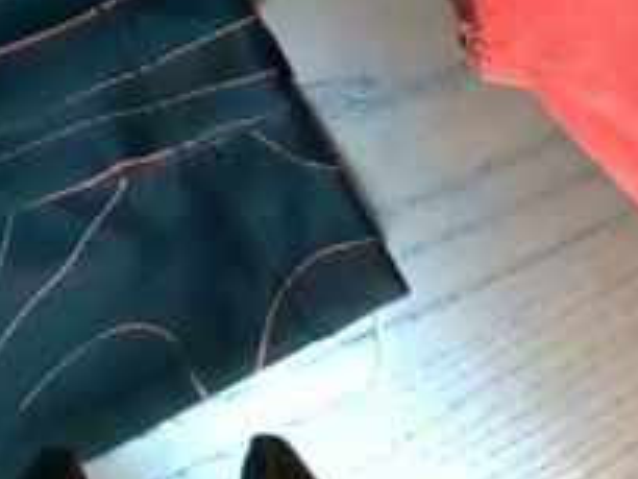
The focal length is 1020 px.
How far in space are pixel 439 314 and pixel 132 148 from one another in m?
0.08

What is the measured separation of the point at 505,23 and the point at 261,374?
8.9cm

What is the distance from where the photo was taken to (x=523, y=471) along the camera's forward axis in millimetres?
259

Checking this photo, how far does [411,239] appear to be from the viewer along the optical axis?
20.5 centimetres

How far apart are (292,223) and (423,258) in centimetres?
3.3

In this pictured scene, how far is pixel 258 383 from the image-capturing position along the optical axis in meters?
0.21

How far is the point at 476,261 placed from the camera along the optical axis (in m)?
0.21

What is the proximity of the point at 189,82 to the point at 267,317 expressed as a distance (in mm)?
53

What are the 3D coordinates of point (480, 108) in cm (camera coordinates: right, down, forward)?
(2.9, -2.4, 19.1)

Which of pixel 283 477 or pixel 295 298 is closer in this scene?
pixel 283 477

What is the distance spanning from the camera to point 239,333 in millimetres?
200

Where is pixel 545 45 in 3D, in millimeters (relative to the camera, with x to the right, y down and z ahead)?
(36, -31, 169)

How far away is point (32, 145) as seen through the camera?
166 mm

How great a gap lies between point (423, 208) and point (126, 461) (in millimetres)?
82

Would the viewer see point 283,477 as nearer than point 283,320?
Yes

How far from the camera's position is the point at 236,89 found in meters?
0.17

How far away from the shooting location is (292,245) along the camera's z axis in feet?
0.63

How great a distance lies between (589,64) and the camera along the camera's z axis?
6.81 inches

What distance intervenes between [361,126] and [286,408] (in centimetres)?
6.8

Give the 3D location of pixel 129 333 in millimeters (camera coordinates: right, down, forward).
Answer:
(-37, 18, 195)
